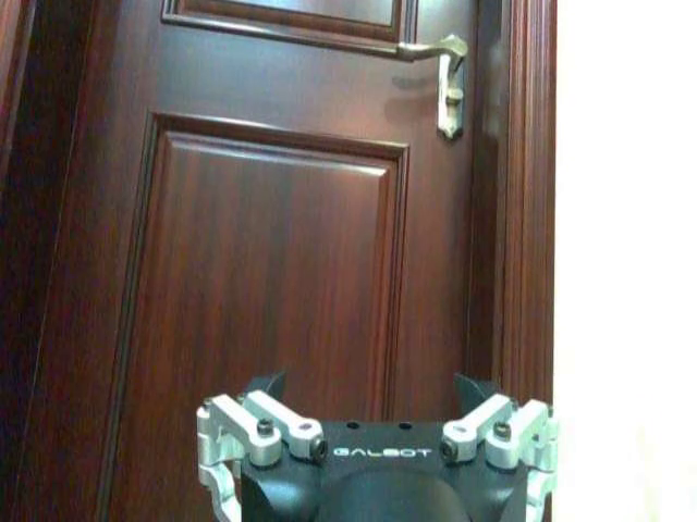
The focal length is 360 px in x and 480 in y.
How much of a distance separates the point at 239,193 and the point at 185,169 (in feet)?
0.315

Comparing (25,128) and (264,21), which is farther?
(264,21)

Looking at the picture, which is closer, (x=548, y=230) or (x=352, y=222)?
(x=548, y=230)

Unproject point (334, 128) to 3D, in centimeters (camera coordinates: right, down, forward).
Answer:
(-3.1, -17.9, 61.6)

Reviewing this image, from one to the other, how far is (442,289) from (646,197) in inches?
12.50

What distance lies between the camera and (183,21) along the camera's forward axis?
62.4cm

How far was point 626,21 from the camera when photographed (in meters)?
0.559

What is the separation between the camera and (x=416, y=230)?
607 millimetres

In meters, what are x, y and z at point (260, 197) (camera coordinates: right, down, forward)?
(-0.156, -0.086, 0.600)

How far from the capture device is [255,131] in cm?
60.9

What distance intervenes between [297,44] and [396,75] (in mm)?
183

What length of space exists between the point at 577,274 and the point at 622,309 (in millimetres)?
73

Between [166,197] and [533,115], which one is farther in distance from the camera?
[166,197]

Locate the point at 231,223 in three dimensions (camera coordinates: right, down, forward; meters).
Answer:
(-0.203, -0.052, 0.592)

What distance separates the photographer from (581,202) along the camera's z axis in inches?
20.80

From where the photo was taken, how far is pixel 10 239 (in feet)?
1.612

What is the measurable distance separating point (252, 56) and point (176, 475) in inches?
21.23

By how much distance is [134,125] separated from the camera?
598 millimetres

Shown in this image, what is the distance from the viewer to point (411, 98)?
2.071 feet

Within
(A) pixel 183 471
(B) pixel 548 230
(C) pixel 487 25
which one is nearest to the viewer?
(B) pixel 548 230

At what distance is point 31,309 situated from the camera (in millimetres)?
527

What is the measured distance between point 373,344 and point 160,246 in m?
0.371

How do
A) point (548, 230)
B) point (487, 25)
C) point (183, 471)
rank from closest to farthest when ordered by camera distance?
1. point (548, 230)
2. point (183, 471)
3. point (487, 25)
